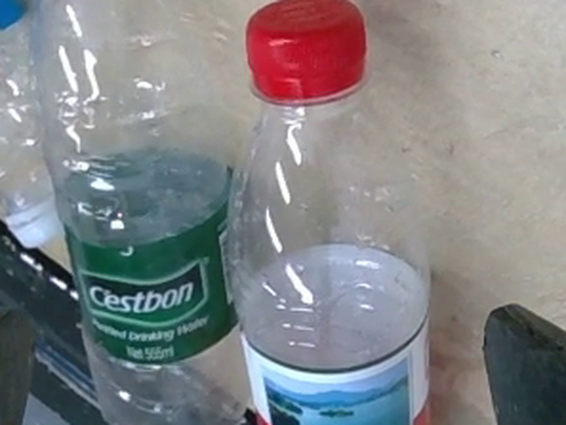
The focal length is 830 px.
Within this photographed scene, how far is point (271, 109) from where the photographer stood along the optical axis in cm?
22.8

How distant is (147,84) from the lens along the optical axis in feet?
0.893

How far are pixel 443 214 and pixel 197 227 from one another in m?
0.083

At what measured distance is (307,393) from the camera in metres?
0.259

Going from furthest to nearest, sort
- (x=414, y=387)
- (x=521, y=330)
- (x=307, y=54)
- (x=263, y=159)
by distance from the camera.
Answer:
(x=414, y=387), (x=263, y=159), (x=307, y=54), (x=521, y=330)

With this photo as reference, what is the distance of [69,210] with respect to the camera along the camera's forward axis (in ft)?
0.908

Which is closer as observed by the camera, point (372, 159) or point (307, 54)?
point (307, 54)

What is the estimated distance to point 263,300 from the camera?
25.0cm

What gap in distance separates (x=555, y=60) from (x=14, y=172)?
0.654ft

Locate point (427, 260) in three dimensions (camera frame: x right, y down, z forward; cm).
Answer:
(4.7, 1.6, 27.1)

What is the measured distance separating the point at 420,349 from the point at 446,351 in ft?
0.146

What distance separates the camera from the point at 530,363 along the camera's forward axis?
12.5cm

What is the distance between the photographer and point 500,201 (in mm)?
260

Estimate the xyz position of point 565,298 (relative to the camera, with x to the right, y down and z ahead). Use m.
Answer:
(0.091, 0.028, 0.268)

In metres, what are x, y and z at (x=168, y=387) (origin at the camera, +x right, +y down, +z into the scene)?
(-0.044, 0.067, 0.313)

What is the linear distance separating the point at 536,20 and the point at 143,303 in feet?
0.514

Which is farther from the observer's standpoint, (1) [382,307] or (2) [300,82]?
(1) [382,307]

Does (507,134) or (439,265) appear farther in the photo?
(439,265)

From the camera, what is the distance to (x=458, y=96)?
0.248 meters

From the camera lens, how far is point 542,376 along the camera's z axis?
0.120 metres

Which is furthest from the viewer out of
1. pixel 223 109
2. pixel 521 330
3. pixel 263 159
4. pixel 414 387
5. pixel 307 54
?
pixel 223 109

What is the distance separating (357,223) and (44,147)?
105mm

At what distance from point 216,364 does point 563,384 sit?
0.218 meters
